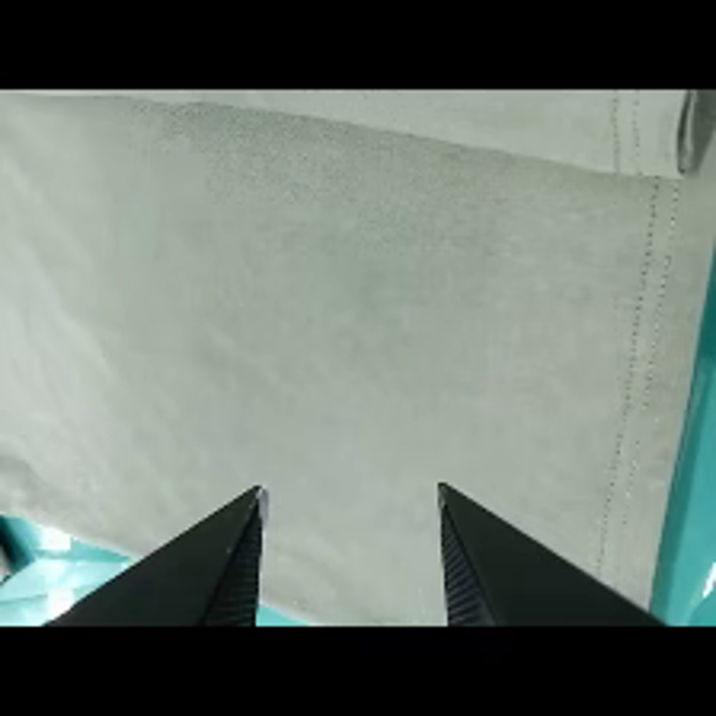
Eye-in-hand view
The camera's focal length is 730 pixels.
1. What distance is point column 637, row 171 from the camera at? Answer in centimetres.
21.4
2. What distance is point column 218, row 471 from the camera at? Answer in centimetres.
33.2
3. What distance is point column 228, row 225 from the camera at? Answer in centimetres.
28.8
